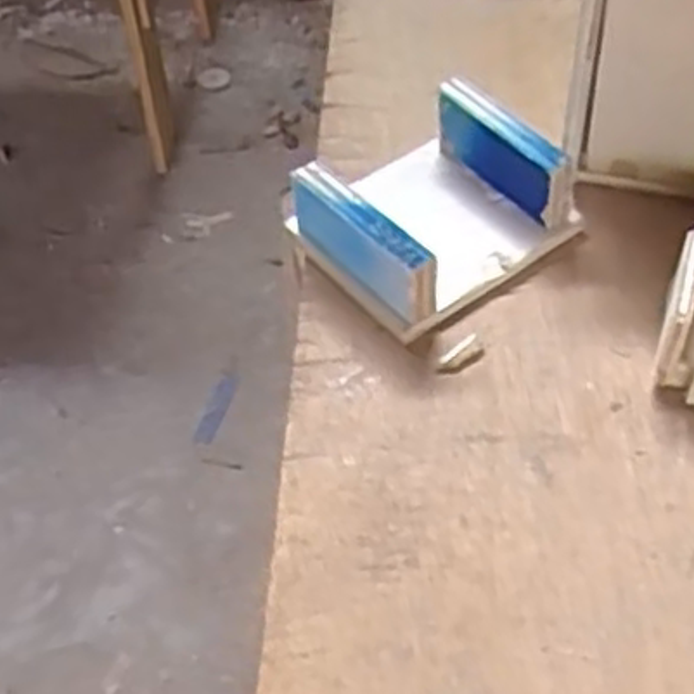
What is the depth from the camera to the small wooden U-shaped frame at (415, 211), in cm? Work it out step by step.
Edges: (325, 273), (548, 140)
True span across the view ≈ 12.9 cm
Span in the image = √((548 − 325)² + (273 − 140)²) = 260 px
Focal length ≈ 1110 px
Distance = focal length × true span / span in the image = 1110 × 12.9 / 260 = 55.1 cm
